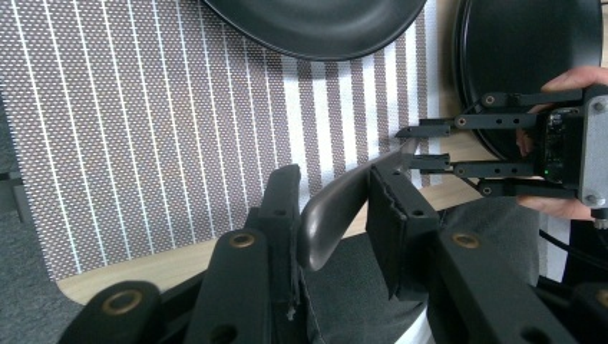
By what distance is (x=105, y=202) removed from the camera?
18.2 cm

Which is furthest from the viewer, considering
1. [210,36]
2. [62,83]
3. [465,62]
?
[465,62]

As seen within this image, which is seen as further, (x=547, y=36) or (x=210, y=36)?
(x=547, y=36)

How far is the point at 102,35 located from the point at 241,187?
0.119 metres

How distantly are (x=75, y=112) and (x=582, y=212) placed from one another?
0.320 m

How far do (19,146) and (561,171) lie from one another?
31.5 centimetres

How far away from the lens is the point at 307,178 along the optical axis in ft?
0.778

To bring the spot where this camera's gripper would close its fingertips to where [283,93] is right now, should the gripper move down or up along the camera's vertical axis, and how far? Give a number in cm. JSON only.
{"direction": "up", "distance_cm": 6.3}

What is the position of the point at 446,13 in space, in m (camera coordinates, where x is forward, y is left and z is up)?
(0.275, -0.127, 0.141)

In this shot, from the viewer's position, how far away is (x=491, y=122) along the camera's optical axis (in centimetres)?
21.6

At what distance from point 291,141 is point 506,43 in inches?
9.31

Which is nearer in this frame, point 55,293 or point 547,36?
point 547,36

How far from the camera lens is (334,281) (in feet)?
1.195

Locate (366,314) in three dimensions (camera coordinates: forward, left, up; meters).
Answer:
(0.366, -0.073, -0.168)

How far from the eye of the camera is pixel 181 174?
0.650 feet

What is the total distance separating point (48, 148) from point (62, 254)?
0.060 m

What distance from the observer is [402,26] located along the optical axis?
22.3 centimetres

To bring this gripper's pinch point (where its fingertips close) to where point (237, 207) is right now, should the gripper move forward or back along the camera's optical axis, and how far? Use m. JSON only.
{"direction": "forward", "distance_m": 0.103}

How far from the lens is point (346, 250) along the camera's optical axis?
35.6 centimetres

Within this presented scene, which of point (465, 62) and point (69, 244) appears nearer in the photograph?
point (69, 244)

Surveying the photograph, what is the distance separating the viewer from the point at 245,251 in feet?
0.216

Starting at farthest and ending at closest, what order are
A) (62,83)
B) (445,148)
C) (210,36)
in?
(445,148), (210,36), (62,83)

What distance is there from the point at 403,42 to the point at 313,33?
0.095m

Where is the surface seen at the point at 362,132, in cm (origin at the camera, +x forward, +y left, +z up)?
(25.3, -4.7, 3.2)

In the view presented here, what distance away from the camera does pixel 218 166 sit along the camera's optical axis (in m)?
0.208

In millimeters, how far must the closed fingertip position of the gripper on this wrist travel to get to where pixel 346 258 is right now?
263

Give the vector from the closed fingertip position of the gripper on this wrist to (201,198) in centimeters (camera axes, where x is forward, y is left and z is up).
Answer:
(9.2, 7.8, -1.0)
